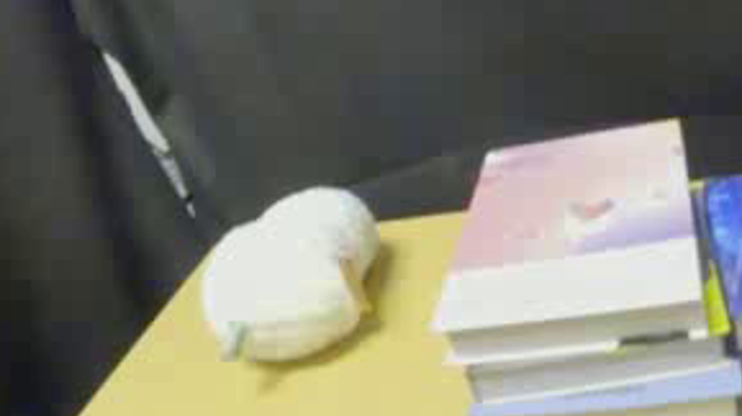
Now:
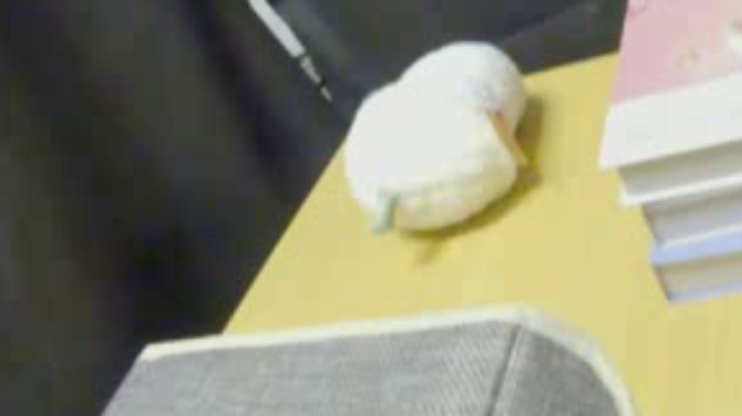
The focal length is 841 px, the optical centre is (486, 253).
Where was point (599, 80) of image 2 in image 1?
[446, 239]
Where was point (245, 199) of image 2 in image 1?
[102, 306]
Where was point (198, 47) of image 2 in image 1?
[80, 151]
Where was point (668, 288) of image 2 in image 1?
out of view
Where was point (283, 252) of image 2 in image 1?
[133, 362]
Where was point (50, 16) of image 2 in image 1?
out of view
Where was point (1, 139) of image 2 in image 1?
out of view
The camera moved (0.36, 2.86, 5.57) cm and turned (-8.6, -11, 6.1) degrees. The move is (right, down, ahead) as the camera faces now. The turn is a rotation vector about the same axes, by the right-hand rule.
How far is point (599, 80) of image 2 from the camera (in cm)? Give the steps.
Same point in image 1: (446, 239)
Lens distortion: too large to triangulate
Depth ~ 74.9 cm
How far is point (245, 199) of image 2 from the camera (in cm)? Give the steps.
Same point in image 1: (102, 306)
Lens distortion: too large to triangulate
Depth ~ 90.5 cm
